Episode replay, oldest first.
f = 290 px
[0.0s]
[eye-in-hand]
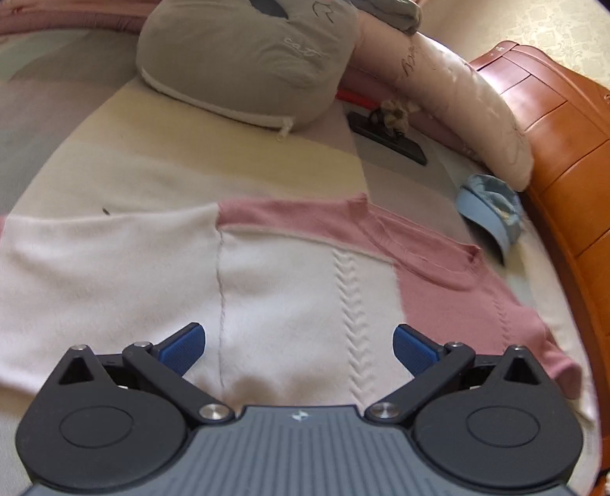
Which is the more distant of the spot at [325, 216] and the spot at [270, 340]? spot at [325, 216]
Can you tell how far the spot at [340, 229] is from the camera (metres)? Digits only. 0.276
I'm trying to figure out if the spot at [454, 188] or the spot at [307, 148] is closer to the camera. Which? spot at [307, 148]
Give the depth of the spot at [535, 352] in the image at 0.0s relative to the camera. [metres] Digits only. 0.307
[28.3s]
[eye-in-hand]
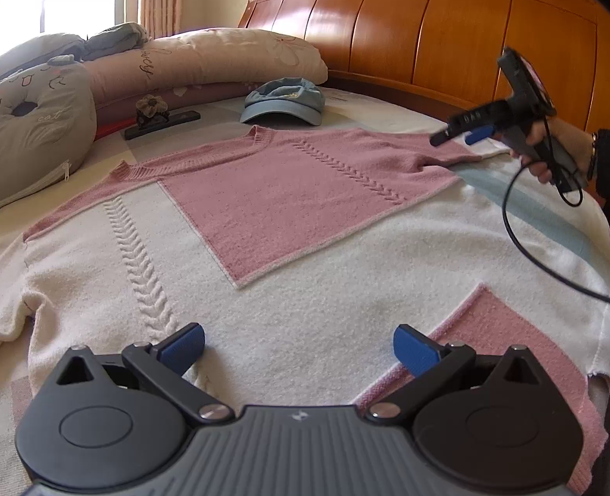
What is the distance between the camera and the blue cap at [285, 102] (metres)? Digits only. 0.482
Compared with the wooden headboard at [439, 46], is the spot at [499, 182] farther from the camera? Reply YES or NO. NO.
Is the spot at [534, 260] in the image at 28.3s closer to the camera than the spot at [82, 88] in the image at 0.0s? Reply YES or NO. YES.
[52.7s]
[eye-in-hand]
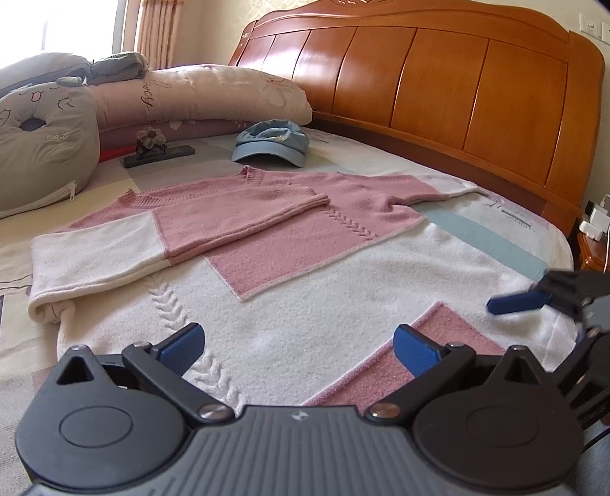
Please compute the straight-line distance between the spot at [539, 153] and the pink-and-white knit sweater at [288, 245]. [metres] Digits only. 0.702
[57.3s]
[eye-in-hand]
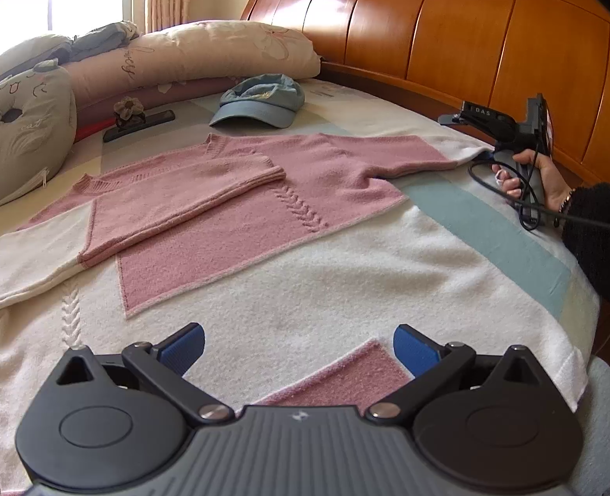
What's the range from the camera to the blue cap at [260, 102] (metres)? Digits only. 0.481
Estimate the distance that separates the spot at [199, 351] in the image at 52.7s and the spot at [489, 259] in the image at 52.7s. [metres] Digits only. 0.340
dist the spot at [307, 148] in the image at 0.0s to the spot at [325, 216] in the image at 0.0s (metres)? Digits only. 0.120
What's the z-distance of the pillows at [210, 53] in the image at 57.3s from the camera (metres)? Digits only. 0.596
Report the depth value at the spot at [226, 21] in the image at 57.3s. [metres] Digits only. 0.681
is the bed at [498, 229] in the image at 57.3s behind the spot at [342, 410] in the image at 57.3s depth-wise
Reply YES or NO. YES.
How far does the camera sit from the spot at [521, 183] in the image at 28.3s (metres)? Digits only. 0.359
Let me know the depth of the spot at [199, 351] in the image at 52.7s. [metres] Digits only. 0.125
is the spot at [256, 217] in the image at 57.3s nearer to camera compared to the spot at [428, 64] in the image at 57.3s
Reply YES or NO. YES.
